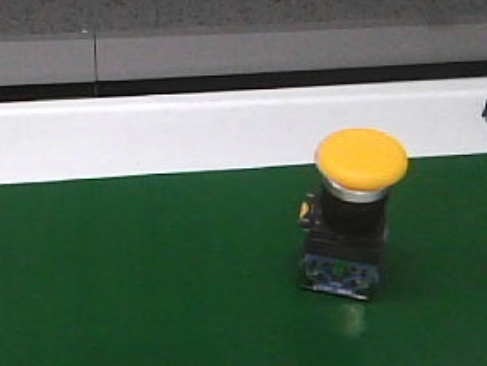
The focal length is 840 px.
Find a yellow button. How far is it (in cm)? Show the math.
Location: (359, 158)
Endpoints: (316, 159), (407, 159)
Size in the image = 407 - 316 = 91 px
Actual size: about 3.8 cm
Distance = focal length * actual size / size in the image = 840 * 3.8 / 91 = 35.1 cm
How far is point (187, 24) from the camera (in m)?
0.61
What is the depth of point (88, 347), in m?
0.38
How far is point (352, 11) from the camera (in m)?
0.60
